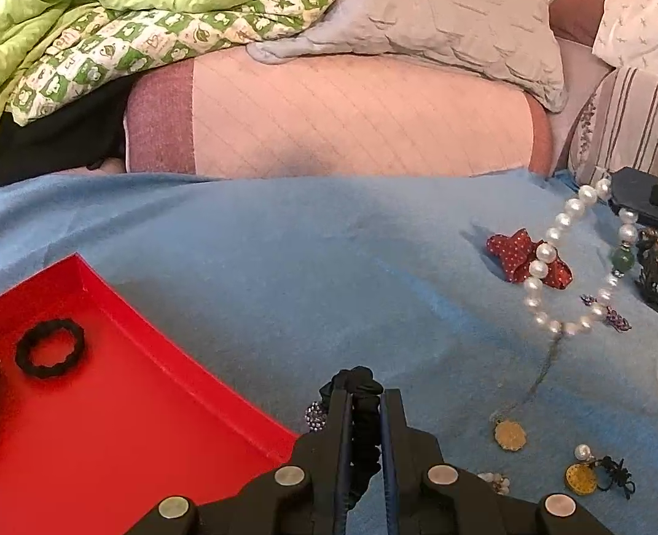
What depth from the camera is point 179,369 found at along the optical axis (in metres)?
0.208

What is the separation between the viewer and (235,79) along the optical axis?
46.8cm

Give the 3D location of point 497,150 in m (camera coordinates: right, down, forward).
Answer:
(0.314, -0.229, 0.646)

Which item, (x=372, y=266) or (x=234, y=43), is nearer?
(x=372, y=266)

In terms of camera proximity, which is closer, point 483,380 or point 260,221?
point 483,380

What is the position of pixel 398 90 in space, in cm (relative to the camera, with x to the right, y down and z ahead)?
(10.4, -28.6, 55.0)

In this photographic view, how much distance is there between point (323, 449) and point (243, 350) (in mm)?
172

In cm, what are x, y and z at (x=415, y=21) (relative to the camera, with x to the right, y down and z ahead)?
(12.6, -40.1, 50.6)

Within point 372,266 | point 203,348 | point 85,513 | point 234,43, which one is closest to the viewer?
point 85,513

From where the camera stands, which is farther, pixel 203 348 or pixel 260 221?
pixel 260 221

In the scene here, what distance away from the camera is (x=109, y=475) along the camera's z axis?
0.509ft

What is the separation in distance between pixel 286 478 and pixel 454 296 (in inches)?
11.11

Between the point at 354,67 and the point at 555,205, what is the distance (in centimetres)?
40.5

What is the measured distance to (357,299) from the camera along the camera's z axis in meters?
0.308

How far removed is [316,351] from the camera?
0.844 ft

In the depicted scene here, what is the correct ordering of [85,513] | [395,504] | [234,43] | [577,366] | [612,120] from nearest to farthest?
[395,504], [85,513], [577,366], [234,43], [612,120]

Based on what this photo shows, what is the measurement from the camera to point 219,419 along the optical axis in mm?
199

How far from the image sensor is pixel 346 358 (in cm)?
25.4

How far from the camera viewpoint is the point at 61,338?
0.729 ft

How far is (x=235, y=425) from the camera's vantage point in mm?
195

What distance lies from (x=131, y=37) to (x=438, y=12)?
481 millimetres

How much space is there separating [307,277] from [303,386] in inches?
4.55

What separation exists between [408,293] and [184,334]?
0.618 ft
